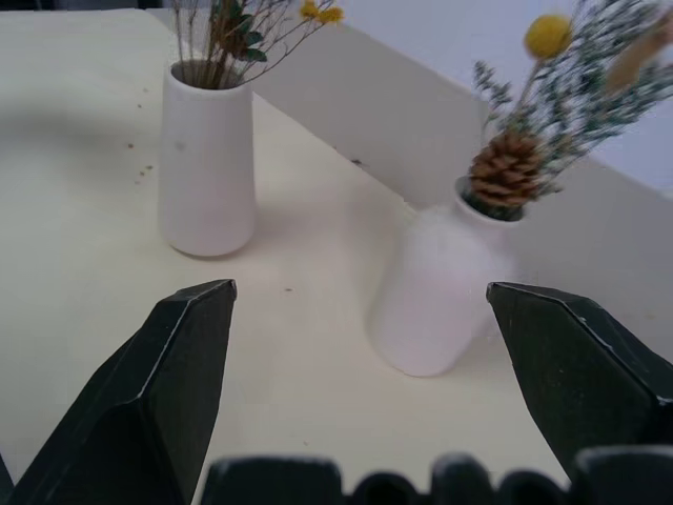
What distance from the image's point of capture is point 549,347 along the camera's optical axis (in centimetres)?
7.9

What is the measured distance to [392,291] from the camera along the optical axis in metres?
0.282

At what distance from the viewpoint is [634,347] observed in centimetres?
6.6

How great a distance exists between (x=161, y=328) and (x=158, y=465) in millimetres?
21

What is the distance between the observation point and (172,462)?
0.064m

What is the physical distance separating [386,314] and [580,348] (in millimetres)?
224

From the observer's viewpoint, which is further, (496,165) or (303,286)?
(303,286)

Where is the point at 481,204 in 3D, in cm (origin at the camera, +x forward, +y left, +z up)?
(23.9, -8.7, 2.7)

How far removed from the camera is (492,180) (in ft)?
0.750

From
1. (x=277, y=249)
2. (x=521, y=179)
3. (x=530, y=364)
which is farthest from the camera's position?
(x=277, y=249)

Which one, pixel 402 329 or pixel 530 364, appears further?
pixel 402 329

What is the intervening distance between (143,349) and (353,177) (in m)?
0.467

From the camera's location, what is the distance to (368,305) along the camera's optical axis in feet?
1.197

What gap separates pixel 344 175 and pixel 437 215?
268mm

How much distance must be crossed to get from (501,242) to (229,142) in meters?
0.192

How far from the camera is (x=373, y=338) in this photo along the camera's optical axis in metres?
0.311

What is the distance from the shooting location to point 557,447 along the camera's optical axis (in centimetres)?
7.7

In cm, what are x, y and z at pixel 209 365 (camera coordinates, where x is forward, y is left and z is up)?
(8.2, 2.4, -2.3)

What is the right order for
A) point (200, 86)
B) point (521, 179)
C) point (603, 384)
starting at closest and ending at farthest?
point (603, 384) → point (521, 179) → point (200, 86)

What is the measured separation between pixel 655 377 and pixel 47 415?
0.294 m

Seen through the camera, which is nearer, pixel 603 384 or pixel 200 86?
pixel 603 384

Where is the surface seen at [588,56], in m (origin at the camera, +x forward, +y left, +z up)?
(0.208, -0.130, 0.099)

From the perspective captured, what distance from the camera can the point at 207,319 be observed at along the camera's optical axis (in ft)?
0.269
